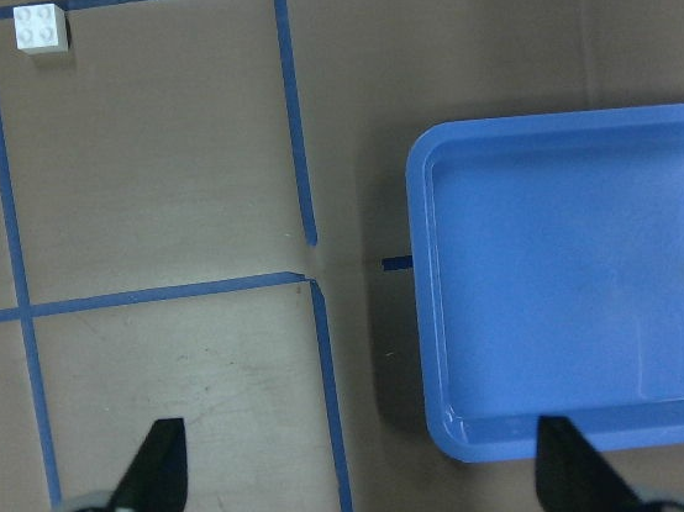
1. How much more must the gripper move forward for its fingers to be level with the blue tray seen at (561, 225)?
0.31 metres.
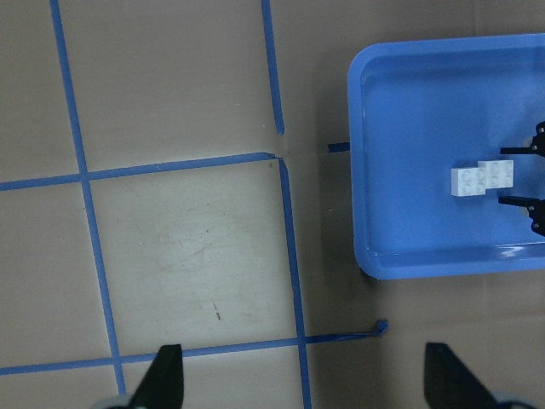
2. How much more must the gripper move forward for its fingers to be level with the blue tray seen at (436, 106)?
0.32 metres.
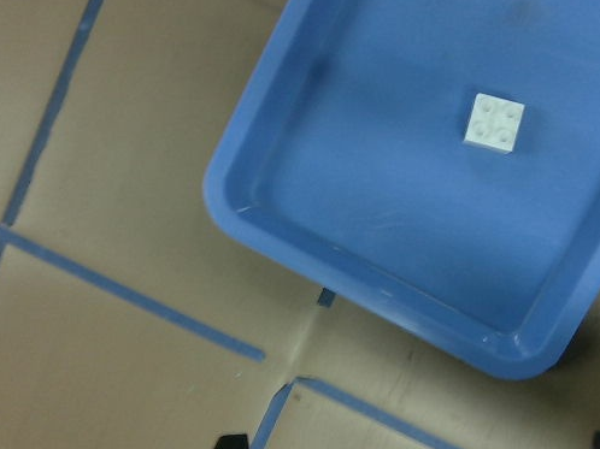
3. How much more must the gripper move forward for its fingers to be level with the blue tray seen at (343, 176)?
0.26 metres.
